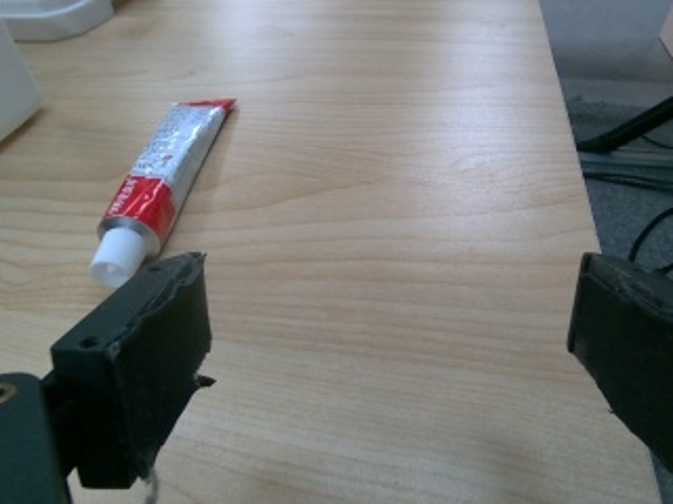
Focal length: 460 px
(1) Point (188, 61) and point (68, 122): which of them is farther from the lens?
Solution: point (188, 61)
(2) Find the distance between point (322, 276) and the camera.
Solution: 16.1 centimetres
(3) Compare the depth of point (589, 91) and point (510, 280). Which is farther?
Solution: point (589, 91)
